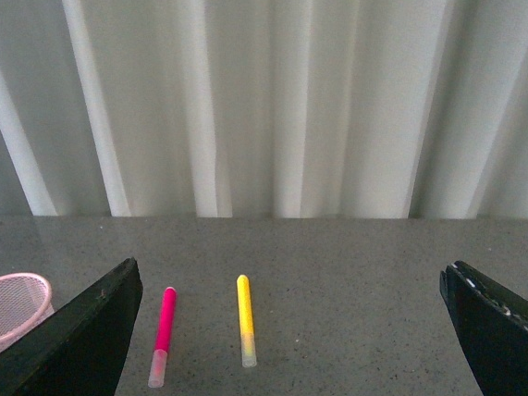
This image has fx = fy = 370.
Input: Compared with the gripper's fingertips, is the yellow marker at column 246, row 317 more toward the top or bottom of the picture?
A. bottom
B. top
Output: A
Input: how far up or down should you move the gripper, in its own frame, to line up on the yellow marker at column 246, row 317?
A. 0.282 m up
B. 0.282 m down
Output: B
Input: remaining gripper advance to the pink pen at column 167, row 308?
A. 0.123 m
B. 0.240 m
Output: B
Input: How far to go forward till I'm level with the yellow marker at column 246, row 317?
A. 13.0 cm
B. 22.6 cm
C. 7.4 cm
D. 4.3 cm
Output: B
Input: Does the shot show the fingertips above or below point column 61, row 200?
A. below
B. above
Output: A
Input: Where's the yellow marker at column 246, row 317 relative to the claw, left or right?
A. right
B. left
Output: B
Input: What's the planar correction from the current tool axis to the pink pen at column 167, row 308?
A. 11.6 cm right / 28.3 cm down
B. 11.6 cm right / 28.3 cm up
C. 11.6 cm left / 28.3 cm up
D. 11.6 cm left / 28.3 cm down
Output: D
